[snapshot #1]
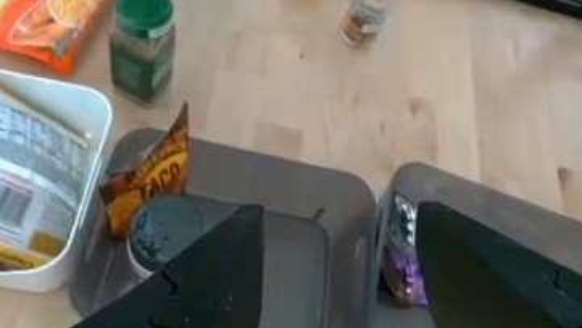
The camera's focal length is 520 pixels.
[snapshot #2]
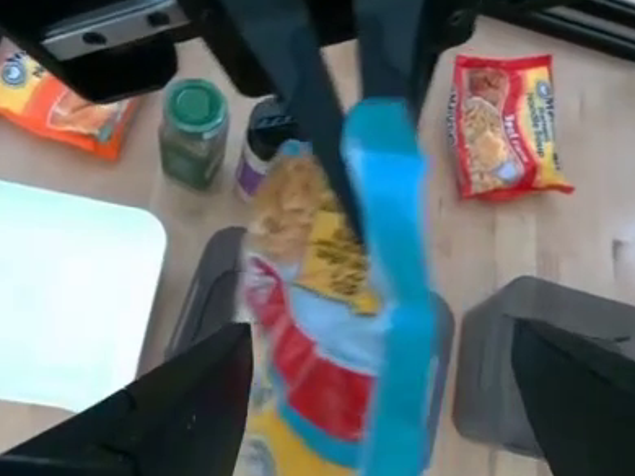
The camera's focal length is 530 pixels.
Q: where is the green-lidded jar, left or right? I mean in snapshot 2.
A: Left
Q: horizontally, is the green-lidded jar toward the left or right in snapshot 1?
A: Left
